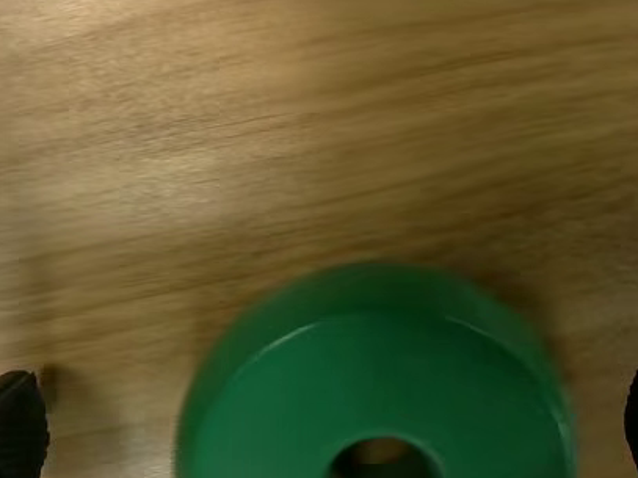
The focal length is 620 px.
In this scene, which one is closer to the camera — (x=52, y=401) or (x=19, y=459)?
(x=19, y=459)

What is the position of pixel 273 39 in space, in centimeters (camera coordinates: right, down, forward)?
(-0.7, -2.9, 8.8)

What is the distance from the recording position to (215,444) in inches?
3.20

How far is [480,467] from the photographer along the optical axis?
0.274 feet

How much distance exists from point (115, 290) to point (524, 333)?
61 mm

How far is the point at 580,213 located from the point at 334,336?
0.046 meters

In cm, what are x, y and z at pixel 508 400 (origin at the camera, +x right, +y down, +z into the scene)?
(2.5, 2.1, 8.1)

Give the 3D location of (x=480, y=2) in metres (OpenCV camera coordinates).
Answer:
(0.024, -0.035, 0.088)

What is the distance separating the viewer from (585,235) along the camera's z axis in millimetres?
98

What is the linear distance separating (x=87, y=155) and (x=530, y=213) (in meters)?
0.069

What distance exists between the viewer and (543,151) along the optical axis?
0.309 ft

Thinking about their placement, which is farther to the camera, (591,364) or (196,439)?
(591,364)

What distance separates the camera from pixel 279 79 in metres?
0.089

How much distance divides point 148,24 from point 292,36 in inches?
0.82

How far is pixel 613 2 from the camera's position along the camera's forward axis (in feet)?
0.292

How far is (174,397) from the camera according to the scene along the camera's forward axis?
0.101m

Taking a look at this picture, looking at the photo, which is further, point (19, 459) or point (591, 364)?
point (591, 364)

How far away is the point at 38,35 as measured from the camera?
8.6cm

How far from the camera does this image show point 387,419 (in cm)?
8.1

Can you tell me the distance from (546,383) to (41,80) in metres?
0.082

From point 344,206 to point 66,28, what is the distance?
0.158 ft
